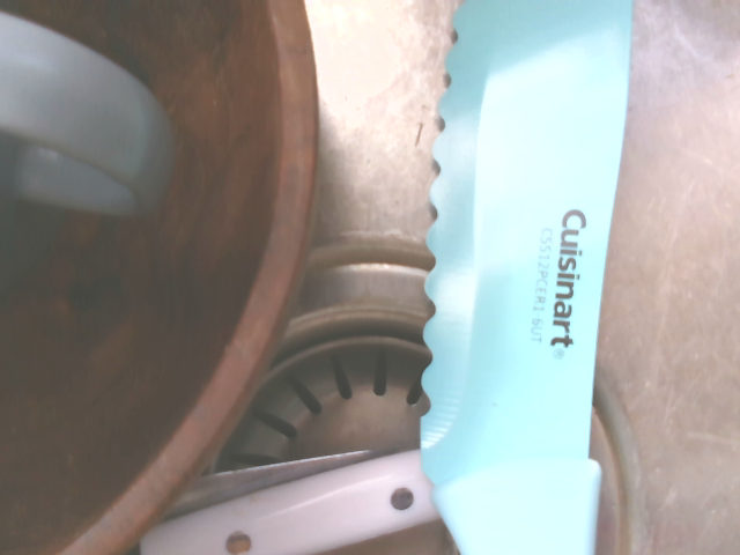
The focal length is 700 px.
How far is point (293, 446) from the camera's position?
6.47 inches

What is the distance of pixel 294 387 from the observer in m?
0.165

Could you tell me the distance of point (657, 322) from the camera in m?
0.159

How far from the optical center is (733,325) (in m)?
0.159

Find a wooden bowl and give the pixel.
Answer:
(208, 347)

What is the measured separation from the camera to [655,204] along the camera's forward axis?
16.0cm

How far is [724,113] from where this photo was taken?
6.37 inches

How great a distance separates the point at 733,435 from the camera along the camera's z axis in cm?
15.7

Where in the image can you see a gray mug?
[81, 116]

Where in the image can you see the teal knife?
(520, 289)
